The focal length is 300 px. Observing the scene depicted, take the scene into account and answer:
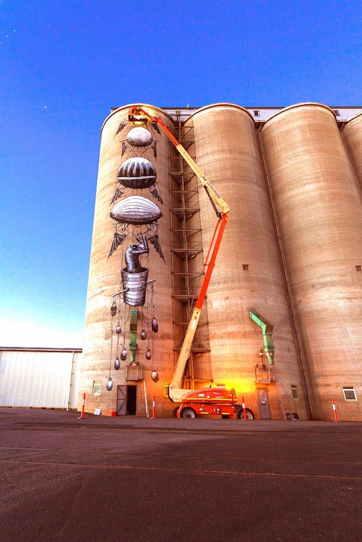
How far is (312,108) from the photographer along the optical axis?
110 feet

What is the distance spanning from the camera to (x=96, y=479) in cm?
463

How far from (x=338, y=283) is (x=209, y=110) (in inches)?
927

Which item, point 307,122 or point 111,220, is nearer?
point 111,220

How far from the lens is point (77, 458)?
19.6 ft

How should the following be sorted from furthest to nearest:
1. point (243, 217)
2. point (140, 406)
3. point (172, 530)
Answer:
point (243, 217) > point (140, 406) > point (172, 530)

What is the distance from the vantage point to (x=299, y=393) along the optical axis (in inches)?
906

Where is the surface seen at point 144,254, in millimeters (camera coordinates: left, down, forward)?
(3190, -1412, 25797)

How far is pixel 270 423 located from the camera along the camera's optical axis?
48.6ft

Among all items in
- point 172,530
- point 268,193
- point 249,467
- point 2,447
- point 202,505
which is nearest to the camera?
point 172,530

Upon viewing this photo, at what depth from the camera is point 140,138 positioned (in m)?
30.7

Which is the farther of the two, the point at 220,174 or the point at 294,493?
the point at 220,174

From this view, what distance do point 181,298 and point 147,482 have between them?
2185cm

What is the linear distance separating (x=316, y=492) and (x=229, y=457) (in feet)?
7.57

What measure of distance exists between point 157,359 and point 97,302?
23.6 feet

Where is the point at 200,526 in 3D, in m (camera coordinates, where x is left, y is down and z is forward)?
(-0.21, 2.73, 3.15)

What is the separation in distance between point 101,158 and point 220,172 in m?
13.6

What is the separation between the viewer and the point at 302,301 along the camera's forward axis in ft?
86.4

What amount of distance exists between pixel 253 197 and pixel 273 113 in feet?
66.3

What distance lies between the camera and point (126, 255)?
25.5 meters

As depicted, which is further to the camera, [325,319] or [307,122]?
[307,122]

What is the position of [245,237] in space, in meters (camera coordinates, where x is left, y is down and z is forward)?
(-5.75, -3.04, 26.39)

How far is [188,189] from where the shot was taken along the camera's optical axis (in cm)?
3241
